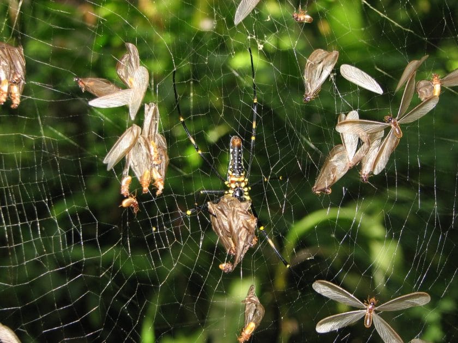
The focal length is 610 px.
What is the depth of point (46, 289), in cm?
38.0
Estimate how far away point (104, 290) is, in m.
0.39
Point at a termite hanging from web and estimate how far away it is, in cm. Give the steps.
Location: (318, 71)
Edge pixels: (304, 102), (326, 51)
Apparent span = sqrt((326 - 304)**2 + (102 - 51)**2) = 56 px
True span ~ 3.1 cm
Depth = focal length * true span / apparent span = 610 * 3.1 / 56 = 33.8 cm
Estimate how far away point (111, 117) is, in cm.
38.8
